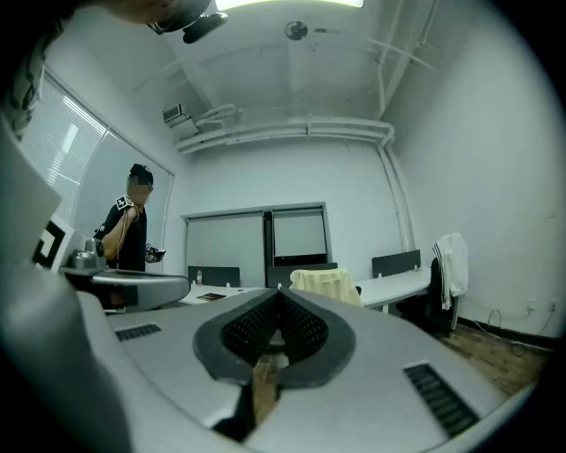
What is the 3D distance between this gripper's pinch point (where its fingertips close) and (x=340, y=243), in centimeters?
158.7

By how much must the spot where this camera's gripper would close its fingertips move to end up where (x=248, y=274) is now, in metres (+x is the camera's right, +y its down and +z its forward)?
(-0.441, 0.622, 1.555)

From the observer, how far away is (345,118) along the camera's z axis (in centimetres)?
139.2

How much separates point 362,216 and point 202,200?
7.413 ft

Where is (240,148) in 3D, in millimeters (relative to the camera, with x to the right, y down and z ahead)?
(-678, -1234, 1985)

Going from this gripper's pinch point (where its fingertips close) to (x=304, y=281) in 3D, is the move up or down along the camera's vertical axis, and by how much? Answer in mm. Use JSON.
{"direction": "down", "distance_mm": 250}

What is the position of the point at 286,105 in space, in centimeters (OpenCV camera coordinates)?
(7.5, -186.9, 172.6)

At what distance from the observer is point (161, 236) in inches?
57.22

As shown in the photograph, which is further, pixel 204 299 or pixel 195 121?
pixel 195 121

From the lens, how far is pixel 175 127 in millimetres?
1481

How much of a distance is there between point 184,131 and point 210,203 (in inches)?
51.28

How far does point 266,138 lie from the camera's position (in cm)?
172.3

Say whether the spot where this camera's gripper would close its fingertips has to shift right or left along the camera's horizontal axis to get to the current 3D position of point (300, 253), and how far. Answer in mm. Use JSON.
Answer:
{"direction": "right", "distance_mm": 242}

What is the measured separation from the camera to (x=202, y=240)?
71.94 inches

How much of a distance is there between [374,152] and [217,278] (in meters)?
2.927

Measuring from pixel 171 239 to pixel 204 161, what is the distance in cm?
138.7

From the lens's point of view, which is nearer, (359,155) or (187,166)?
(359,155)

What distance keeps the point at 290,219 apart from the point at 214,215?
1135 millimetres

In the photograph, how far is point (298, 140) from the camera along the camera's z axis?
6.286 feet

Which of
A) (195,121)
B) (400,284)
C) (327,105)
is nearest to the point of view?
(400,284)

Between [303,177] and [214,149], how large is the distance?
5.440ft

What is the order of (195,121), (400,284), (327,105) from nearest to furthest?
(400,284) → (195,121) → (327,105)

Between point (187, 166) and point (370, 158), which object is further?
point (187, 166)

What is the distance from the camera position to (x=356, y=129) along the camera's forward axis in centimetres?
154.3

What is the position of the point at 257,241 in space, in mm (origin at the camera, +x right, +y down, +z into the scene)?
(-325, 237, 1751)

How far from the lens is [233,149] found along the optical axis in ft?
6.549

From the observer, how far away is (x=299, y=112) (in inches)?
71.49
